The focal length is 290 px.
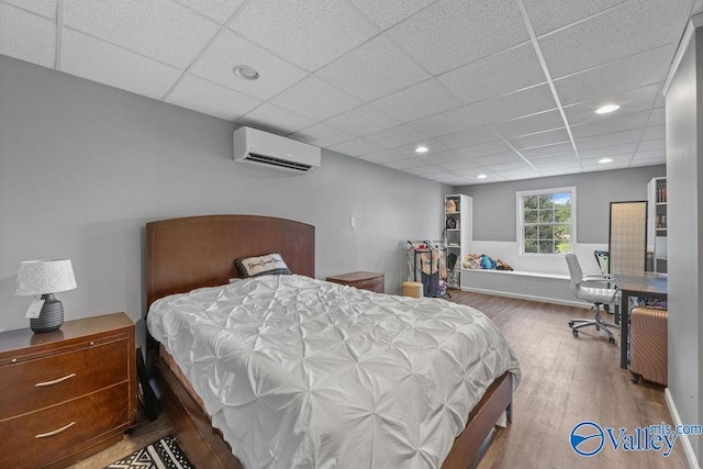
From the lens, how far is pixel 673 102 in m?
1.99

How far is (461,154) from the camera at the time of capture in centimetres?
416

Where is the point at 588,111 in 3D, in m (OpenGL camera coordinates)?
(2.19, 1.14, -2.71)

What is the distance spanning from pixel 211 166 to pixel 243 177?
13.0 inches

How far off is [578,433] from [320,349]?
1878mm

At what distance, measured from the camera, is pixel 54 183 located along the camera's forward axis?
6.70 feet

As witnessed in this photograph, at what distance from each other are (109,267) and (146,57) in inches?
61.4

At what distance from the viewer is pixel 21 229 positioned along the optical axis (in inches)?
76.0

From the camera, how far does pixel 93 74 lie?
2.10m

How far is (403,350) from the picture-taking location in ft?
4.39

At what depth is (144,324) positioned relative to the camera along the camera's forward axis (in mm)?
2453

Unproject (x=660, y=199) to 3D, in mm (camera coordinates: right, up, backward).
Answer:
(4396, 500, -4164)

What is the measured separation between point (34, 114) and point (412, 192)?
4.95m

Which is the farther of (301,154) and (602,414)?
(301,154)

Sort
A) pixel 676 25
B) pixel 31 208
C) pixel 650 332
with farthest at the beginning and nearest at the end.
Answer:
pixel 650 332, pixel 31 208, pixel 676 25

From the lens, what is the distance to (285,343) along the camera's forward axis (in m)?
1.42

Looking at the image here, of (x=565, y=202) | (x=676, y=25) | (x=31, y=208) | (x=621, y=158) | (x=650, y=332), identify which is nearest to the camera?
(x=676, y=25)

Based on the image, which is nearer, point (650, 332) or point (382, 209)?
point (650, 332)

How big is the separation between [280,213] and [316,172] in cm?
78

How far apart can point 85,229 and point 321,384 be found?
7.38ft

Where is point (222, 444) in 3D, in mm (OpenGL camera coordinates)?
(-556, -904, -1262)

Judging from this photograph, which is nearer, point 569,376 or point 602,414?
point 602,414

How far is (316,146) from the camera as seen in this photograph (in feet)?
12.2
